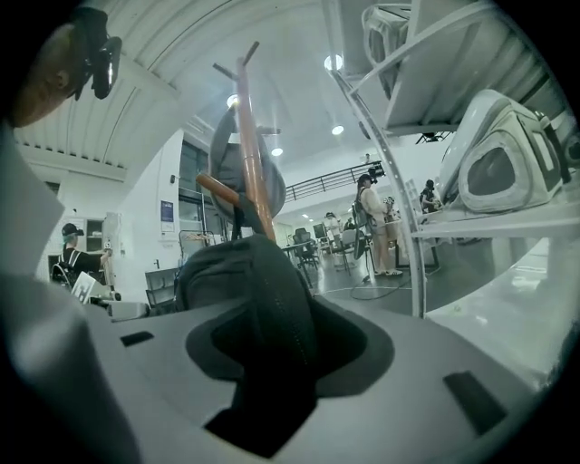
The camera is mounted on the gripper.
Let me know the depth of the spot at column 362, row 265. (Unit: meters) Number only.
2.496
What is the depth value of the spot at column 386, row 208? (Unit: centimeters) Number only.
155.4
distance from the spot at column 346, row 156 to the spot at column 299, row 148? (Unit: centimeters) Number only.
210.9
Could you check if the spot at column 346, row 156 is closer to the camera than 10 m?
Yes.
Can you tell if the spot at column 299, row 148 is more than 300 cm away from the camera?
Yes.
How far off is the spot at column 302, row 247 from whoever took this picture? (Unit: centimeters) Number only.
369.6
